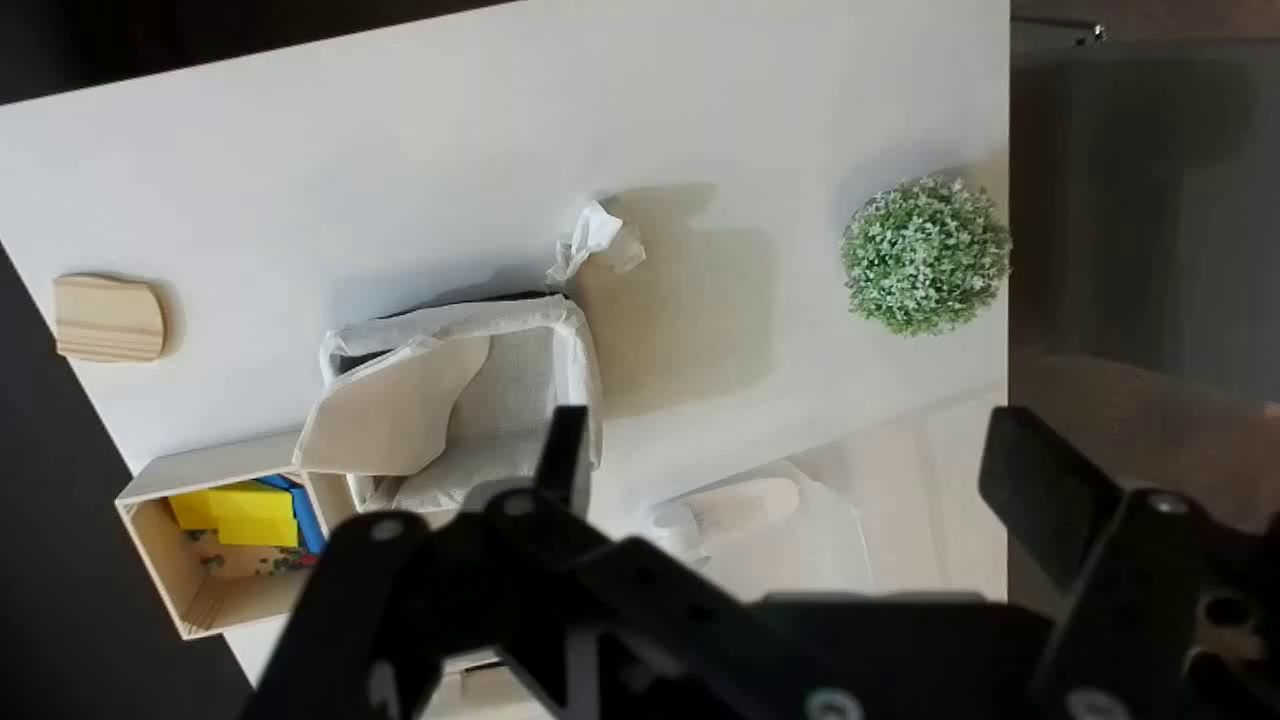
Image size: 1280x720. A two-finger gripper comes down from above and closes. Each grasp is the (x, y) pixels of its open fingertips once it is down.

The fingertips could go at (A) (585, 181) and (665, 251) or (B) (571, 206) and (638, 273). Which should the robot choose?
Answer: B

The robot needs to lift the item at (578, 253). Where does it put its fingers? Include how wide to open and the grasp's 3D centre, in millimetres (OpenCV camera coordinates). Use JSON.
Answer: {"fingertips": [[561, 203], [637, 284]], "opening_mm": 87, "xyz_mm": [-34, -91, 568]}

